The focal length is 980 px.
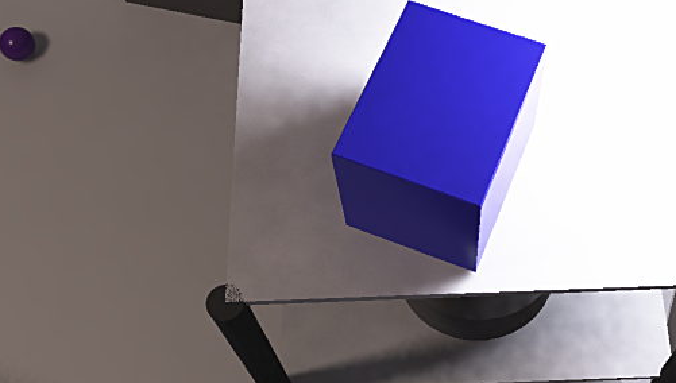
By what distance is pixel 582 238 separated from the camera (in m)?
0.506

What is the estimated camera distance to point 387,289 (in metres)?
0.505

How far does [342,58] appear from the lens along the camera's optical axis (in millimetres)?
567

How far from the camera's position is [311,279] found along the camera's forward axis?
1.676 ft

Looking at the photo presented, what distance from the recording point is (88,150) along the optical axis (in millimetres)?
1000

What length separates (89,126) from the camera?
1012 millimetres

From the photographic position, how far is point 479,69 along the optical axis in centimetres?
46.0

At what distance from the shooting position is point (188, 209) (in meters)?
0.961

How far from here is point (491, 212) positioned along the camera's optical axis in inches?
18.77

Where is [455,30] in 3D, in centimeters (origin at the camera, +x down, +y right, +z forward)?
(-7.8, 5.7, 47.0)

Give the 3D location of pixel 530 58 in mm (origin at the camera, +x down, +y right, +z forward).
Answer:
(-63, 92, 460)

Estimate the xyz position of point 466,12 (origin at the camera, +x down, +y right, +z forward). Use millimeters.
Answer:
(-106, 76, 573)
